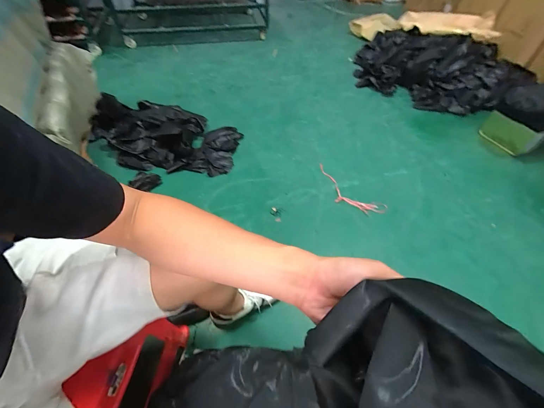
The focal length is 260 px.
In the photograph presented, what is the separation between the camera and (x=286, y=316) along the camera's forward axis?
0.83 meters

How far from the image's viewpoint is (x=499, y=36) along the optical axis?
5.973 feet

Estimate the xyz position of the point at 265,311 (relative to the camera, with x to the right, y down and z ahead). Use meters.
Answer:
(-0.021, 0.352, 0.848)

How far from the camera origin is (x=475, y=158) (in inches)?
50.78

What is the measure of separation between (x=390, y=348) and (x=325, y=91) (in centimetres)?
179.7

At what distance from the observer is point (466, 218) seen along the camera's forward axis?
111.7cm

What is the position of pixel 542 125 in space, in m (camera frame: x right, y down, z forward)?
(1.247, -0.364, 1.193)

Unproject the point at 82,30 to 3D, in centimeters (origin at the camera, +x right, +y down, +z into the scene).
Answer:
(-136.0, -125.1, 185.9)

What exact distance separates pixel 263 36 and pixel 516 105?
1842mm

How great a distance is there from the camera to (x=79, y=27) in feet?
6.06

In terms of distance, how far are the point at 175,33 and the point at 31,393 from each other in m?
2.41

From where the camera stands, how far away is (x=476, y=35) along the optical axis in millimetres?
1865

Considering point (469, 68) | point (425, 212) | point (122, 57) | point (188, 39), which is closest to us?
point (425, 212)

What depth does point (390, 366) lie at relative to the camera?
186mm

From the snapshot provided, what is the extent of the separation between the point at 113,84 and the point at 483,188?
2.30m

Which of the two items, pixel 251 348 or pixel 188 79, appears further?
pixel 188 79

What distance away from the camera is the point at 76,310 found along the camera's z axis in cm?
37.7

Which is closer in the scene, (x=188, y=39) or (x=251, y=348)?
(x=251, y=348)

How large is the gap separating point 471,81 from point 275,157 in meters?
1.29

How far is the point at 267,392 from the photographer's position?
513 millimetres

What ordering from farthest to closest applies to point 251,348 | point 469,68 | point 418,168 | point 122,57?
point 122,57 → point 469,68 → point 418,168 → point 251,348

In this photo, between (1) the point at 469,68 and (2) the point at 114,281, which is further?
(1) the point at 469,68

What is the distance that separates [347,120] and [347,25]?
1331 mm
